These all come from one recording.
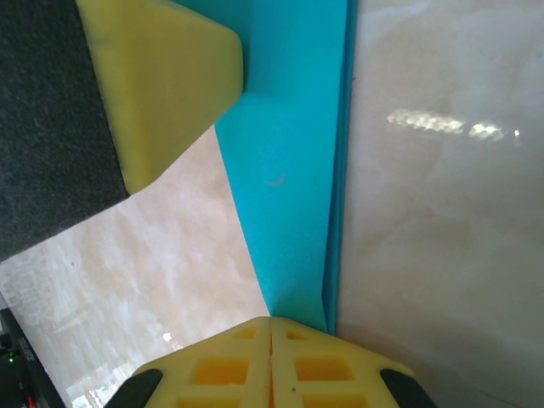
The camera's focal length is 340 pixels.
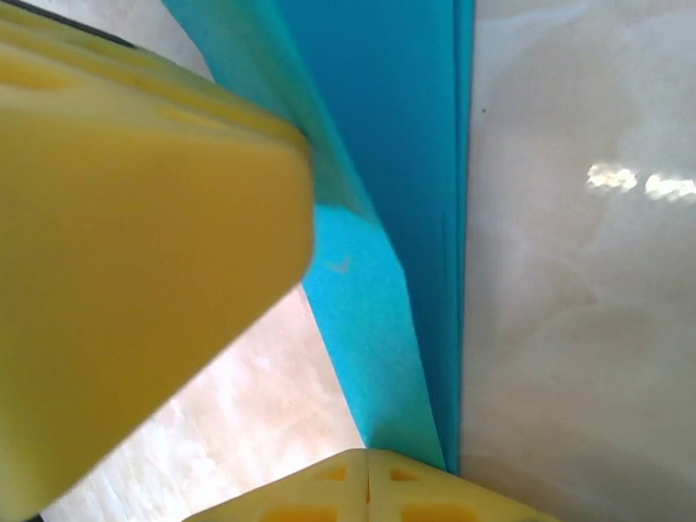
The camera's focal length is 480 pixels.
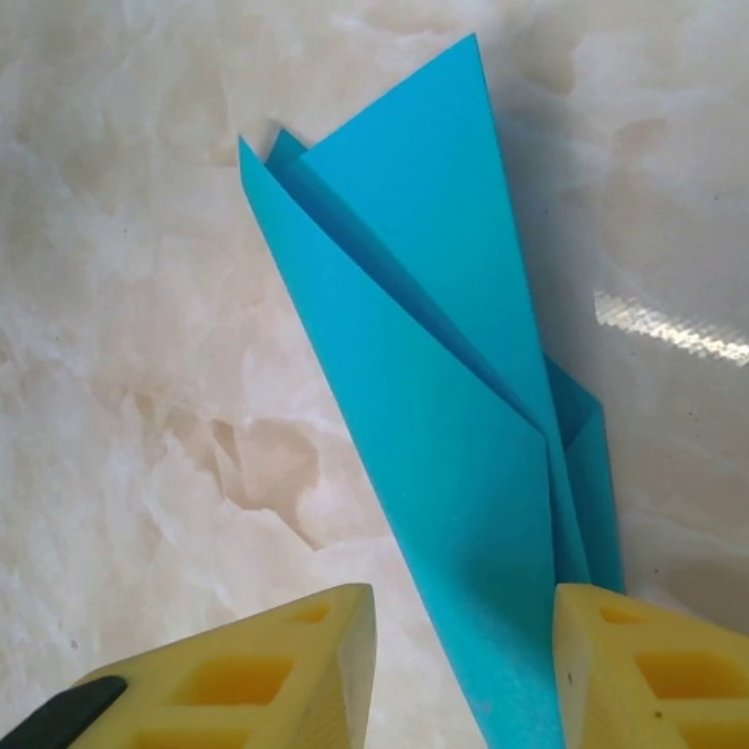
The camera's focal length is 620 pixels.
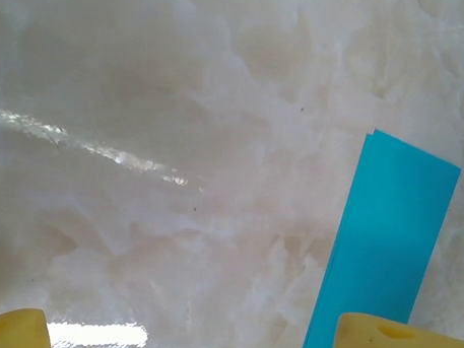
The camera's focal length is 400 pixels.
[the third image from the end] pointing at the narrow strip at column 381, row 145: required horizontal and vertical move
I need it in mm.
right 1 mm; up 62 mm
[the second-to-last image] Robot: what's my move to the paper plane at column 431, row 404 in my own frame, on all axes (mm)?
left 6 mm; up 22 mm; forward 26 mm
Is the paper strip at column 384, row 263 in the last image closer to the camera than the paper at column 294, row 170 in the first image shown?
no
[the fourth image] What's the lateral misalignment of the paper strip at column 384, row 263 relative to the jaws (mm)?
right 101 mm
